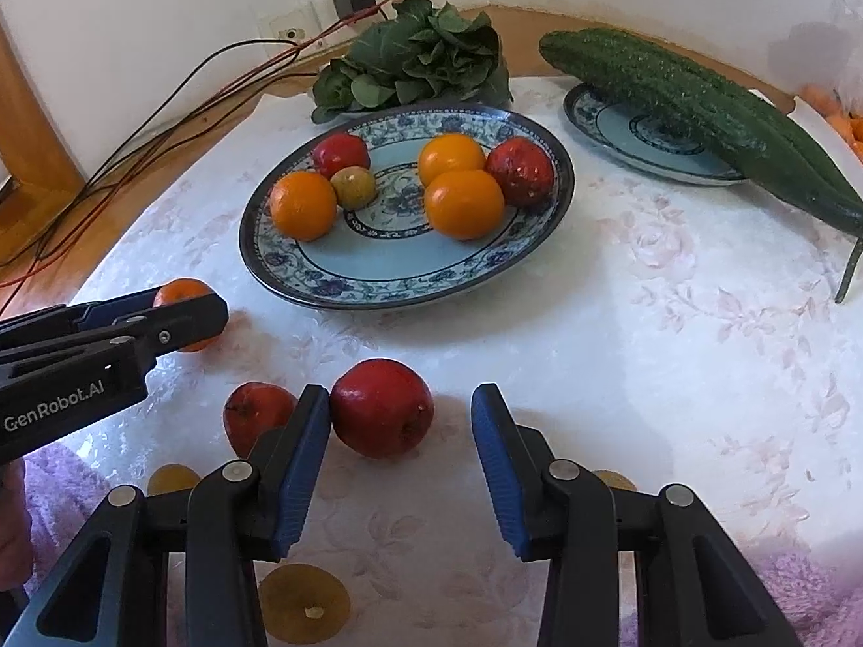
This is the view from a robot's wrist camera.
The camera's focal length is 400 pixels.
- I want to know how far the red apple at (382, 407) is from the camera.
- Approximately 10.9 centimetres
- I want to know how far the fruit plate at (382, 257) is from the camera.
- Approximately 18.4 centimetres
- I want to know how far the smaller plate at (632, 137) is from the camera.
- Approximately 21.3 centimetres
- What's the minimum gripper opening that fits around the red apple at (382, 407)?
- Approximately 3.1 centimetres
